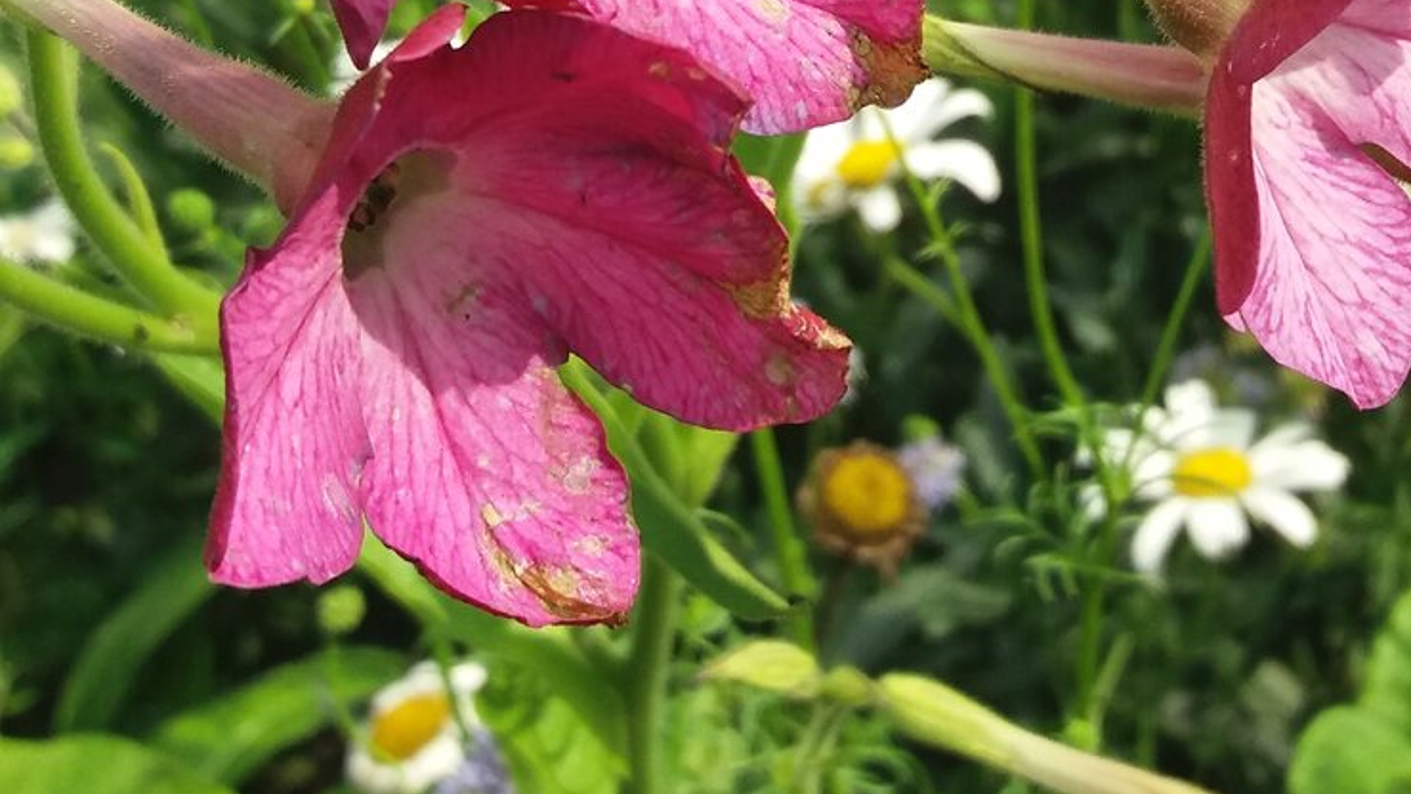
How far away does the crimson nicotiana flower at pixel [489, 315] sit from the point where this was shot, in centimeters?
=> 26.1 centimeters
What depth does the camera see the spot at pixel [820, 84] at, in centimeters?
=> 25.1 centimeters
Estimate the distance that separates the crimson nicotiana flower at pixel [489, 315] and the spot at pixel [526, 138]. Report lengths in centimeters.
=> 1.7 centimeters
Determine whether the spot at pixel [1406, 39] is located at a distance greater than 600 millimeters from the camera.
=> no
